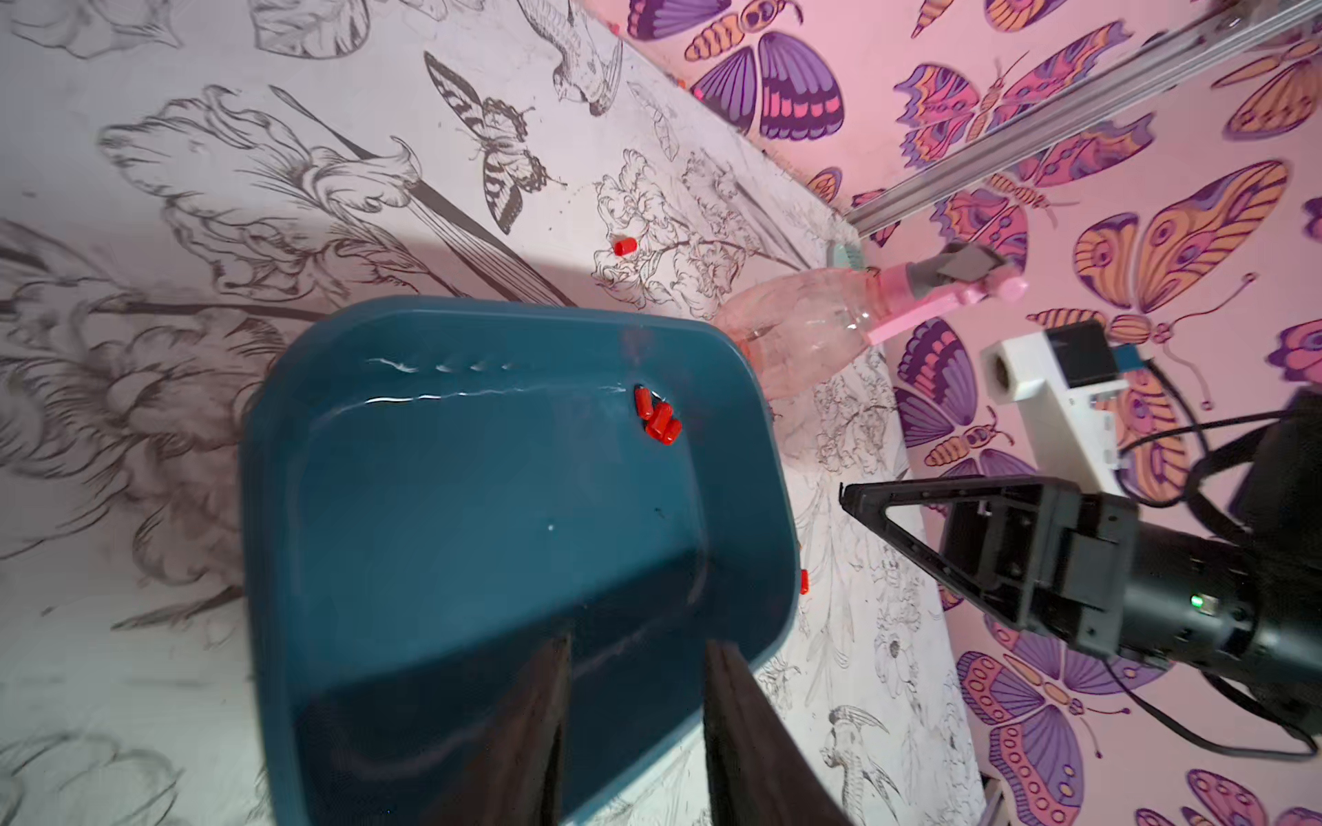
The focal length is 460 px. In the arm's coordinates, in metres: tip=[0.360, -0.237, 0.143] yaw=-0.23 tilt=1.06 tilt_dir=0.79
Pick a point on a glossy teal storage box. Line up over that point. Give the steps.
Glossy teal storage box: pixel (470, 511)
Where the gripper would land: (416, 635)
Gap right in the image ~ 0.015 m
Gap up in the image ~ 0.047 m
Image right, in the arm's axes = (cos(yaw), sin(yaw)) = (cos(-0.23), sin(-0.23)) = (0.974, -0.228)
Image up, in the arm's axes = (-sin(yaw), cos(yaw)) = (0.228, 0.974)
Move = gap right * image right + gap up * image up = 0.015 * (0.974, -0.228) + 0.047 * (0.228, 0.974) = (0.025, 0.042) m
Target = tip + move = (0.360, -0.237) + (0.025, 0.042) = (0.385, -0.195) m
Length of the move = sqrt(0.025**2 + 0.042**2) = 0.049 m
Lined up before moving (within 0.02 m)? 0.049 >= 0.02, so no
